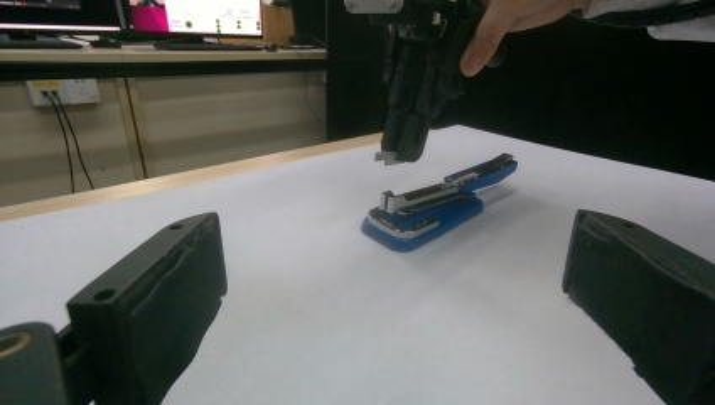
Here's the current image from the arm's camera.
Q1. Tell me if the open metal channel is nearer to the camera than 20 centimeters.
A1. No.

